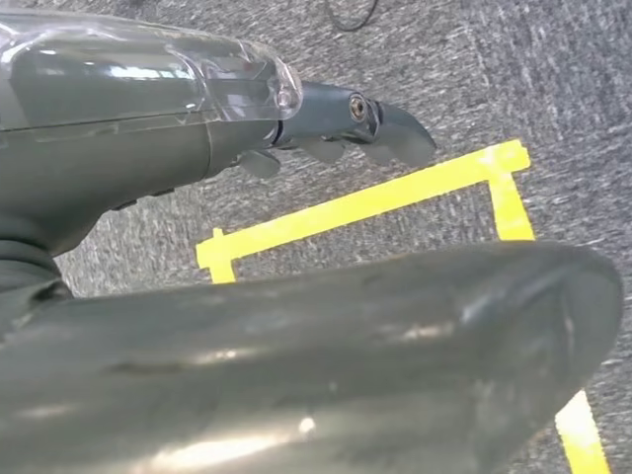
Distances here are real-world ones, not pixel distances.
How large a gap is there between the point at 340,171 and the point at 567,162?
248mm

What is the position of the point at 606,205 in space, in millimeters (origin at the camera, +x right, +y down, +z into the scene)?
(297, -32, 418)

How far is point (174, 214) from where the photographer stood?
59.4 centimetres

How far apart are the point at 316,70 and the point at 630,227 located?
0.391 meters

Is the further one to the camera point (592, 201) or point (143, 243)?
point (143, 243)

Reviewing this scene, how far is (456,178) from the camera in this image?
1.536ft

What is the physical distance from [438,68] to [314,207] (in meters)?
0.216

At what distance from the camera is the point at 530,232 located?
439 millimetres

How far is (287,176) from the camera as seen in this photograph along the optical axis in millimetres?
536

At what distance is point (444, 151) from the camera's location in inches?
18.67

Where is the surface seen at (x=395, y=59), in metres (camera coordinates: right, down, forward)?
(0.094, -0.209, 0.501)

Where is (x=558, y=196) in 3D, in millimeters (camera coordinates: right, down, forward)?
(254, -43, 433)

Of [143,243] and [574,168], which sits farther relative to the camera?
[143,243]

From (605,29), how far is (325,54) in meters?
0.309

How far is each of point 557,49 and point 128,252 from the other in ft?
1.939

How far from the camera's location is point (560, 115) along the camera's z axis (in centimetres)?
43.8

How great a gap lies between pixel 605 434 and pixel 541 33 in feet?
1.391

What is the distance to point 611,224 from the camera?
41.5 cm

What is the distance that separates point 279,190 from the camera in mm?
540

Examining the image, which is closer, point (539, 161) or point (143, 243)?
point (539, 161)

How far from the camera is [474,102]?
0.468 m
